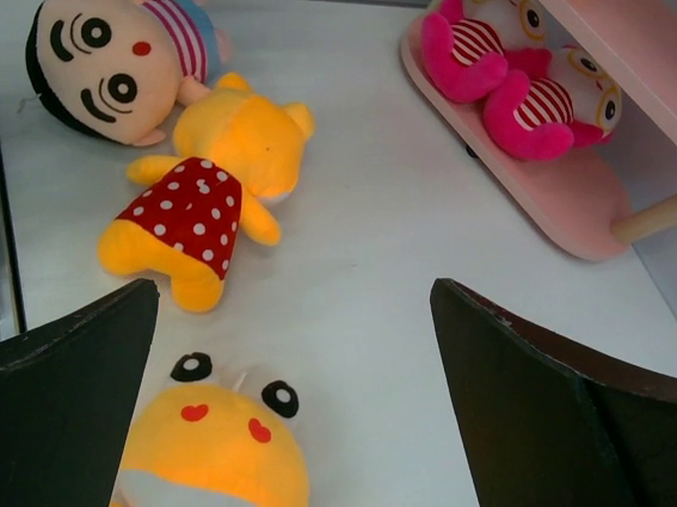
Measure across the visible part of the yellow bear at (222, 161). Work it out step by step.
Physical span: about 16.2 cm
Edge pixels: (169, 276), (255, 92)
Span in pixels = sqrt((255 - 169)^2 + (276 - 92)^2) = 203 px
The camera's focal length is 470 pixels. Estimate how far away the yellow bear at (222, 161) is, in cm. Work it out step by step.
Distance = focal length * physical span / span in pixels = 470 * 16.2 / 203 = 37.5 cm
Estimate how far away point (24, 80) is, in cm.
40.3
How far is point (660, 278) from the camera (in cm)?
62.4
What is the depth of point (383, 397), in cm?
39.9
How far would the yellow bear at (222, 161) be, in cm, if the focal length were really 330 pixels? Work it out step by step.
Distance = focal length * physical span / span in pixels = 330 * 16.2 / 203 = 26.3 cm
